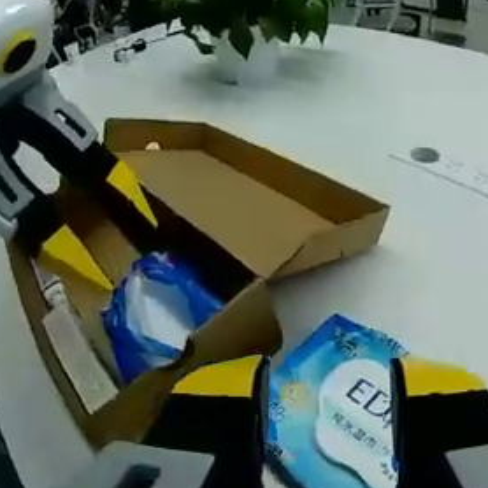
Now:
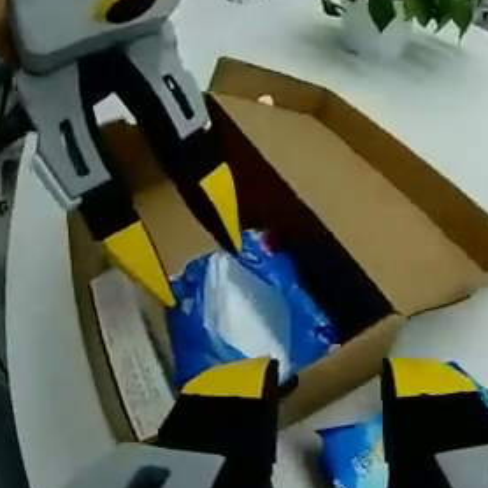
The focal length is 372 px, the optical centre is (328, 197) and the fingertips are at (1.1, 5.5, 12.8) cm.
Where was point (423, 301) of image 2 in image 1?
[284, 265]
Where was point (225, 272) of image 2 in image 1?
[141, 290]
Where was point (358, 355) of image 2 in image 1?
[236, 317]
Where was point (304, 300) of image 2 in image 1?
[202, 294]
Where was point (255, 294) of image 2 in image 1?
[165, 299]
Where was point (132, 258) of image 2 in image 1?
[67, 256]
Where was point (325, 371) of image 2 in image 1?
[212, 333]
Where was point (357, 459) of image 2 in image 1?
[271, 408]
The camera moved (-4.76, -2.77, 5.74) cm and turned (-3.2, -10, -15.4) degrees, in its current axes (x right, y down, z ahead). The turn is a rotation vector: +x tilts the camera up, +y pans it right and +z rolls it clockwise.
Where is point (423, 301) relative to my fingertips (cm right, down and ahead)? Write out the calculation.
Same point in image 1: (284, 265)
Lens distortion: too large to triangulate
Depth by eye ≈ 19.7 cm
Right of the camera ≈ 5.3 cm
Down from the camera ≈ 5.8 cm
Offset = (right, down, depth) - fingertips = (5.3, 5.8, 19.7) - (1.1, 5.5, 12.8) = (4.2, 0.3, 6.9) cm
Is that point where the fingertips would close? no
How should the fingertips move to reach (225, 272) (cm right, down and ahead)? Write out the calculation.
Same point in image 1: (141, 290)
Lens distortion: large, but it has little effect on this depth
Without the rotation = (141, 290) rotated by (3.2, 10, 15.4) degrees = (204, 222)
Parallax in y = 222 - 272 = -50 px
Pixels from centre = 222 - 197 = 25 px
Depth = (focal length × move down - pixels from centre × move ahead) / parallax = (372 × (-2.77) - 25 × 5.74) / (-50) = (-1030.44 - 143.5) / (-50) = -1173.94 / (-50) = 23.5 cm
Right of the camera ≈ -6.8 cm
Down from the camera ≈ 5.0 cm
Offset = (right, down, depth) - fingertips = (-6.8, 5.0, 23.5) - (1.1, 5.5, 12.8) = (-7.9, -0.5, 10.7) cm
Is that point where the fingertips would close? no
